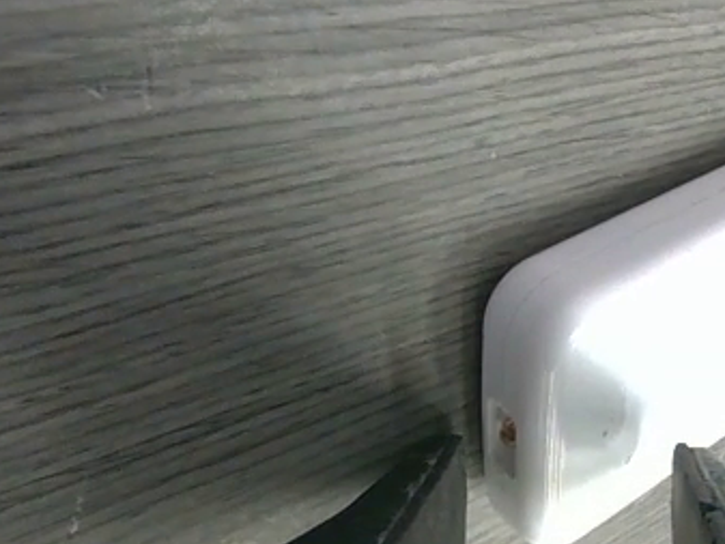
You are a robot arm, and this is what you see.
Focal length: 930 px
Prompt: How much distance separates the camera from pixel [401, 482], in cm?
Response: 11.8 centimeters.

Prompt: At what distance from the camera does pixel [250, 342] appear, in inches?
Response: 4.6 inches.

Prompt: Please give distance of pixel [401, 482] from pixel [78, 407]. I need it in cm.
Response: 3.8 centimeters.

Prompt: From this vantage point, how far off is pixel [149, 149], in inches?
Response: 3.9 inches.

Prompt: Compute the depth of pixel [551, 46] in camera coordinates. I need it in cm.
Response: 12.1 centimeters.

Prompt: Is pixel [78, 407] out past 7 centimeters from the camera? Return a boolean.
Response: True

